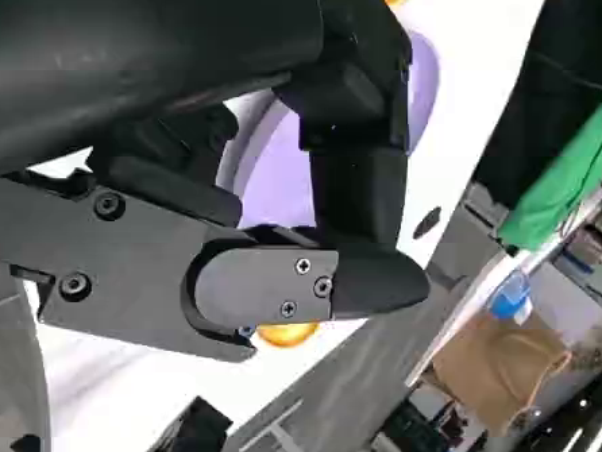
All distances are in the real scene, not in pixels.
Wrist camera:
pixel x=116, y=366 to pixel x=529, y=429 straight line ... 17 ft
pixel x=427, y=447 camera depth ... 15 ft
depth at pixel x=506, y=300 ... 4 ft
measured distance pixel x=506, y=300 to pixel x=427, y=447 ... 12 ft
